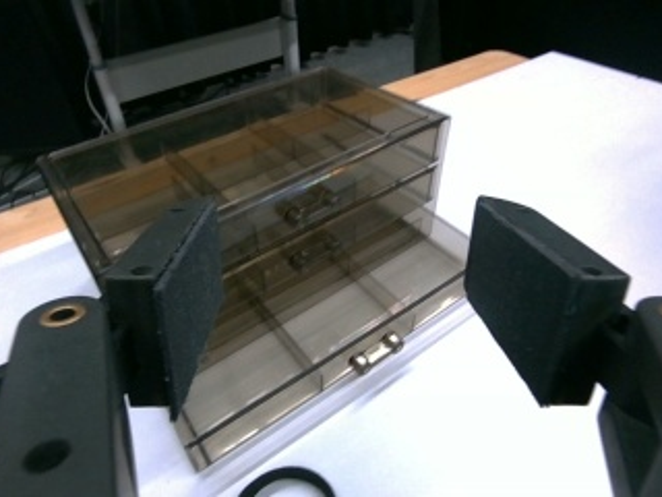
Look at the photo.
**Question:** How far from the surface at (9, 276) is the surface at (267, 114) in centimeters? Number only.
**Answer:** 24.2

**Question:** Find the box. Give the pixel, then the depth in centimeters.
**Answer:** (272, 249), 25.8 cm

